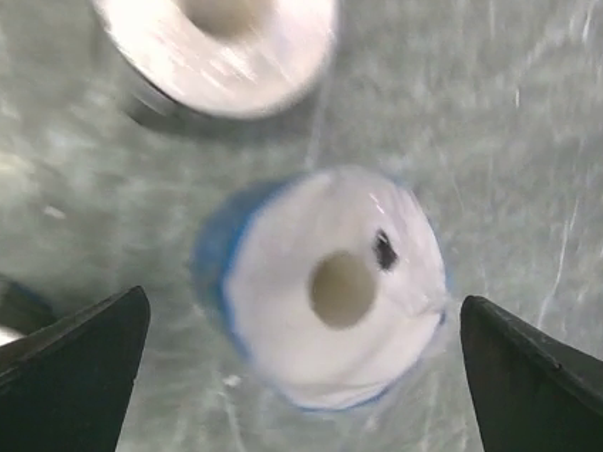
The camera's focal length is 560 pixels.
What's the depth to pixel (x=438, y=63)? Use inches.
15.3 in from the camera.
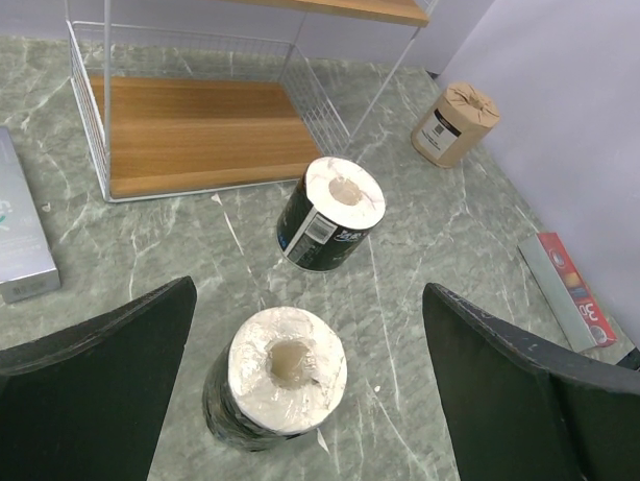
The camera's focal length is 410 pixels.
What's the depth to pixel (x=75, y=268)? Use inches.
15.5 in from the camera.
